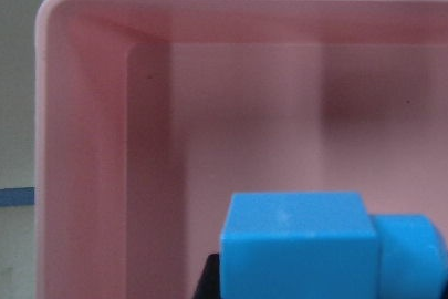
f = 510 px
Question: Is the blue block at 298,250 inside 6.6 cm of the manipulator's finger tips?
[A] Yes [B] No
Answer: A

